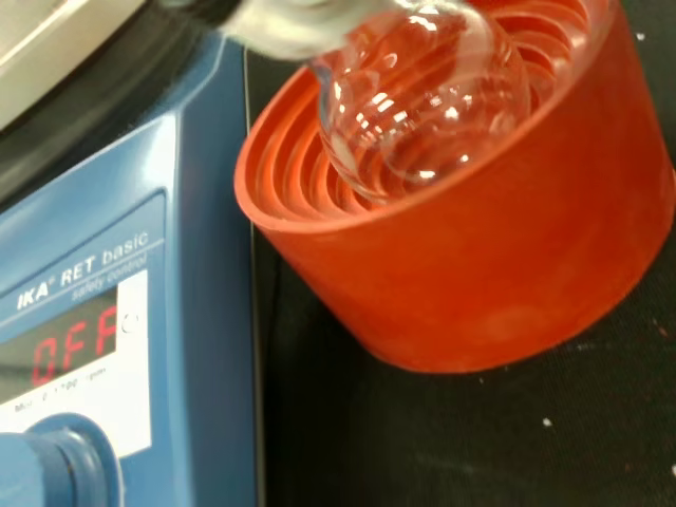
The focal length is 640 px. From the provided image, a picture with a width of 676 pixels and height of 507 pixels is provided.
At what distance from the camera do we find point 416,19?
0.140 m

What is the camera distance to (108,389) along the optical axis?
13.2cm

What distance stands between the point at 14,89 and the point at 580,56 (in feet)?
0.482

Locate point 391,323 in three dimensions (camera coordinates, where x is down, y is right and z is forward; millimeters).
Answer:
(15, 11, 140)

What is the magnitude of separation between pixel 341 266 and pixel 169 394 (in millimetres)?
41

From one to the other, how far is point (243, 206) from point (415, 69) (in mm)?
49

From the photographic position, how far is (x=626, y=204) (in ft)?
0.419

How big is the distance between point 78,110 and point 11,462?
0.108 m

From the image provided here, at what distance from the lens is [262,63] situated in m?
0.237

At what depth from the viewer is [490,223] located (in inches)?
4.59

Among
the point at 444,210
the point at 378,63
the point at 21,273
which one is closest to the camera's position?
the point at 444,210

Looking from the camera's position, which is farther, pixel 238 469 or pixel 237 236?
pixel 237 236

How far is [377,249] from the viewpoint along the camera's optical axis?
122mm

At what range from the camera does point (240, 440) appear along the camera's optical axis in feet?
0.426

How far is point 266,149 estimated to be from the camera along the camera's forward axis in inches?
6.70

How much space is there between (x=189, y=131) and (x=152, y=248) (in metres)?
0.037

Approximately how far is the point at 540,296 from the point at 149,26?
146 mm

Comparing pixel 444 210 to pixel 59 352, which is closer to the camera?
pixel 444 210

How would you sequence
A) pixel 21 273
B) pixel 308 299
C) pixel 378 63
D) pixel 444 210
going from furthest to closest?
pixel 308 299
pixel 21 273
pixel 378 63
pixel 444 210

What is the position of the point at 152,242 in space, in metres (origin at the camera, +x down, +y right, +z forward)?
(-0.003, -0.042, 0.145)

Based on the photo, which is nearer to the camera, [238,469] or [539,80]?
[238,469]

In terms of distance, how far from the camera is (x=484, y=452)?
128mm

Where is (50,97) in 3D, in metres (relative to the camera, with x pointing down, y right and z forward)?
(-0.045, -0.082, 0.185)
